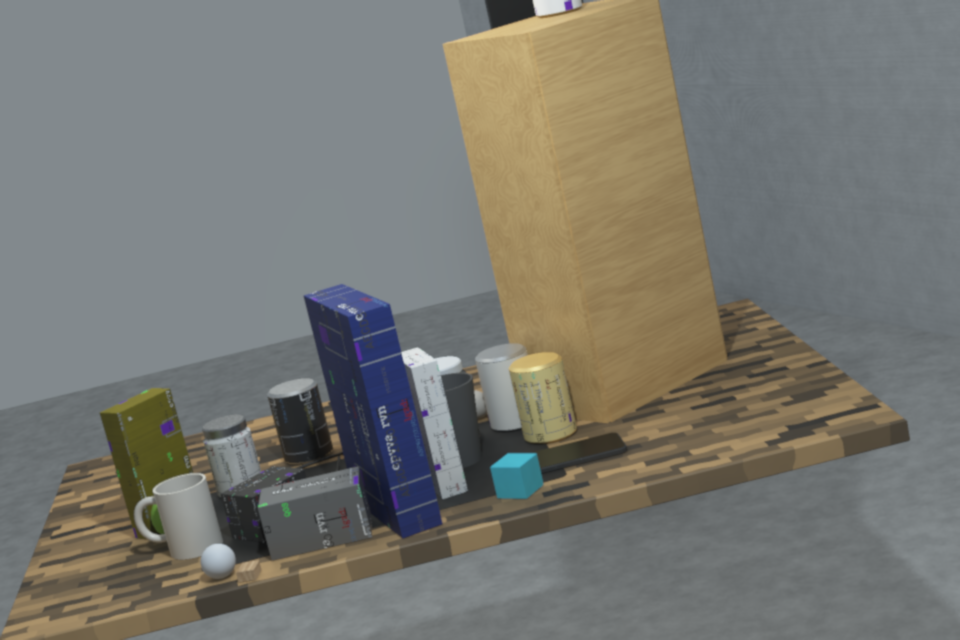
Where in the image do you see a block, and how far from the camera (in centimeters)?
[248,571], 205.3 centimeters

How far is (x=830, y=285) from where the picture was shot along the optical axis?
5.454 metres

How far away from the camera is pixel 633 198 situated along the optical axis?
7.709ft

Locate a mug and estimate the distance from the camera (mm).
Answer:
(183, 516), 2164 mm

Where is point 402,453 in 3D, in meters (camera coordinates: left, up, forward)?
(0.094, -0.162, 2.063)

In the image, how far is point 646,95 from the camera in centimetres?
235.9

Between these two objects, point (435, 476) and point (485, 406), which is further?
point (485, 406)

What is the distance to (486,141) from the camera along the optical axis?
233.0cm

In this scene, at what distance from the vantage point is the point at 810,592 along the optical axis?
11.682ft

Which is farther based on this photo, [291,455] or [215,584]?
[291,455]

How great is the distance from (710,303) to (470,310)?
13.661 feet

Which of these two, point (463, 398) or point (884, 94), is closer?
point (463, 398)

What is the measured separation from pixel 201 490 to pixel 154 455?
138 mm

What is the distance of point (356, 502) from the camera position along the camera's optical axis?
2095 millimetres

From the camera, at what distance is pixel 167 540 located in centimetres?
219.2

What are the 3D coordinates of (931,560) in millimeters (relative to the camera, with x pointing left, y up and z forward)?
(-954, -508, 3581)

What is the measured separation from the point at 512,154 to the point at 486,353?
29.2 centimetres

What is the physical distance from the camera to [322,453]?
8.069 feet

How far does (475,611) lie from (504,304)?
1.582m
